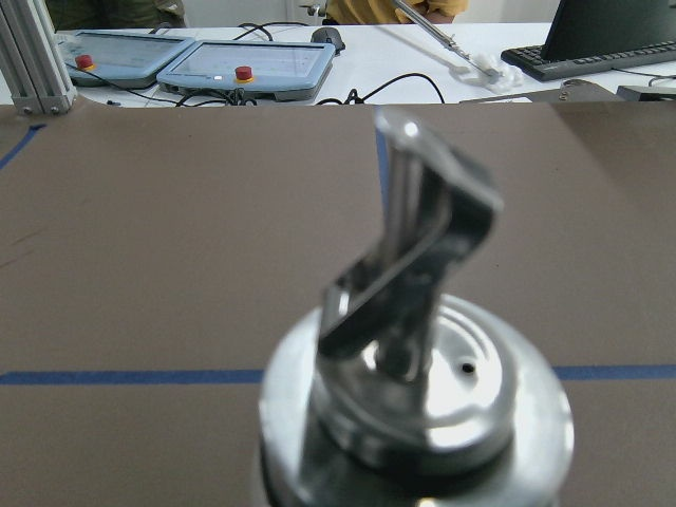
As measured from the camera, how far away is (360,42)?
1.101m

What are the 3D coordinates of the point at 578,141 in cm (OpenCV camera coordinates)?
(26.2, -12.2, 53.5)

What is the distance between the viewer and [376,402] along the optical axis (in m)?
0.146

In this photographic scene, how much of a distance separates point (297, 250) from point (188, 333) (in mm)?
110

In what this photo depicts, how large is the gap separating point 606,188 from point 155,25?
1443 mm

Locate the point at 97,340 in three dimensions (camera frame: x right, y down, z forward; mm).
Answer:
(-163, 60, 330)

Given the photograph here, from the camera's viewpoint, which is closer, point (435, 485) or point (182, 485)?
point (435, 485)

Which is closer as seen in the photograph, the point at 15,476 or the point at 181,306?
the point at 15,476

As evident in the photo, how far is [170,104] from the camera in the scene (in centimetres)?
85.8

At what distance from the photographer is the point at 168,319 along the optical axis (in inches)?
13.54

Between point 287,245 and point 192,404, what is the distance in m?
0.155

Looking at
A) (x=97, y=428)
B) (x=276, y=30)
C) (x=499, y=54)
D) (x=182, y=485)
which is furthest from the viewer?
(x=276, y=30)

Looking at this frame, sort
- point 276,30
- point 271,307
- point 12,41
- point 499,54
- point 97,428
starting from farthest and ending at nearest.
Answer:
point 276,30
point 499,54
point 12,41
point 271,307
point 97,428

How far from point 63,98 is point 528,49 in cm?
87.3

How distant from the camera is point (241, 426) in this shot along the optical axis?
0.922 feet

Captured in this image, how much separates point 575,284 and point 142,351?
31.3 cm

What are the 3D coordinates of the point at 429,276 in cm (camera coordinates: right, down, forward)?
(2.3, 0.6, 12.7)

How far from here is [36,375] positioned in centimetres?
30.8

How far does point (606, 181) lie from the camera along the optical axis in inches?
18.64

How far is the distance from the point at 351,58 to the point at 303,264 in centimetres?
76.2

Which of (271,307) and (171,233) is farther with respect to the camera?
(171,233)

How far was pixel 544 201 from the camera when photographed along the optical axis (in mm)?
448

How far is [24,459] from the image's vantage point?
0.266 meters
